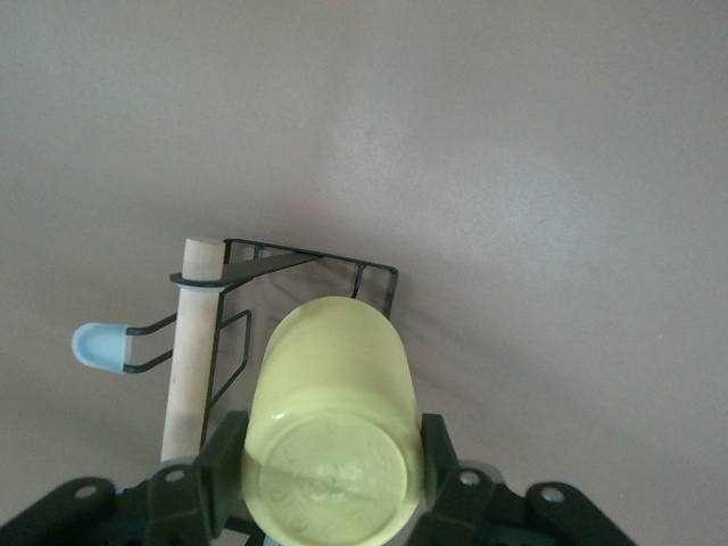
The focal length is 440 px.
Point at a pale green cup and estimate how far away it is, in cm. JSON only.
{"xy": [332, 460], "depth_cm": 13.0}
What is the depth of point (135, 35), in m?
0.329
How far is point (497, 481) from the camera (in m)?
0.116
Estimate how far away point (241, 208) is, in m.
0.331
